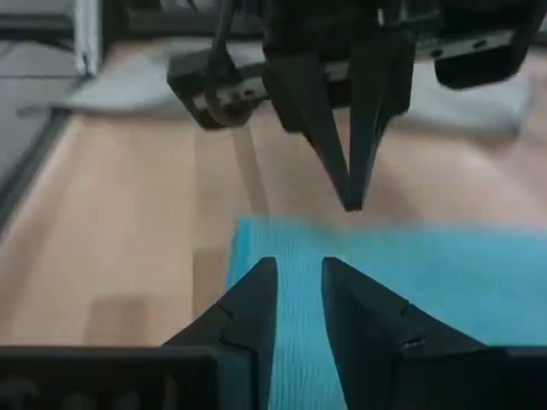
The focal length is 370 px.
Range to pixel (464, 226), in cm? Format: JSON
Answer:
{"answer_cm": 22.0}
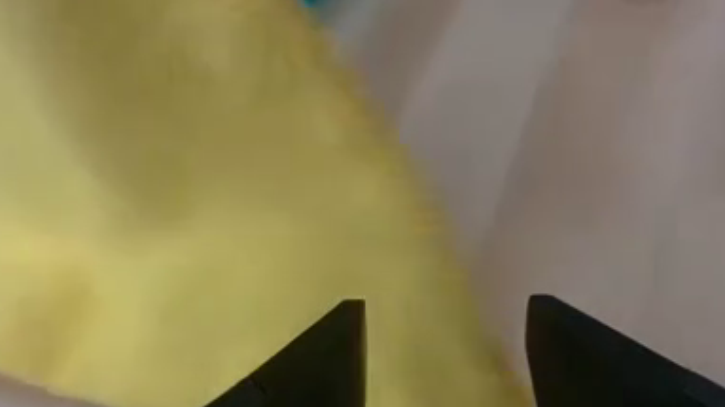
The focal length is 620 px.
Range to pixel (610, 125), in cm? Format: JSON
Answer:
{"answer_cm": 15.8}
